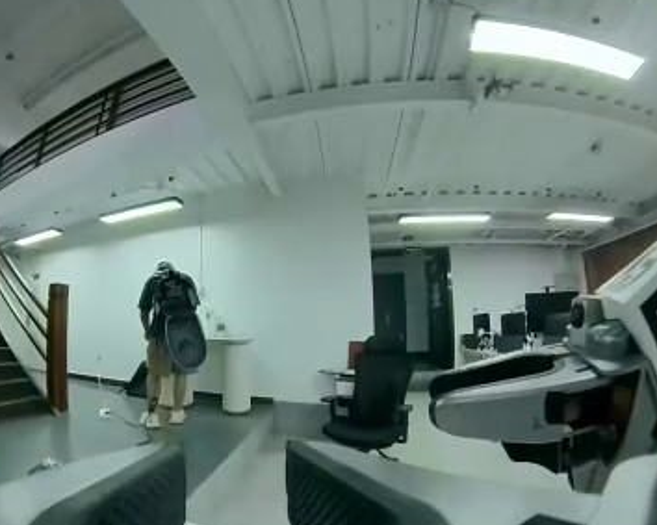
Between the spot at pixel <167, 95> and the spot at pixel <147, 121>, what's the distance?
(A) 2.06m
(B) 0.95m
(C) 0.44m
(D) 0.20m
C

From the camera's point of view, is the spot at pixel <355, 266> or the spot at pixel <123, 438> farther away?
(A) the spot at pixel <123, 438>
(B) the spot at pixel <355, 266>
B

How far away does the spot at pixel <208, 245> sit from the point where this was shot?
(A) 1.99m
(B) 3.17m
B

Can you tell how far the spot at pixel <167, 95> is from the camera?
(A) 4.01m
(B) 2.33m
B

I want to know how far the spot at pixel <147, 121> is from the camera.
(A) 9.83m
(B) 2.11m
(C) 4.56m
B

Is the spot at pixel <95, 156> nearer the camera than the spot at pixel <260, 470>, or is it the reverse?
(A) the spot at pixel <260, 470>
(B) the spot at pixel <95, 156>
A

how far is the spot at pixel <123, 438> from the spot at pixel <208, 245> in real life
(A) 2.34m
(B) 1.40m
(C) 3.90m
A

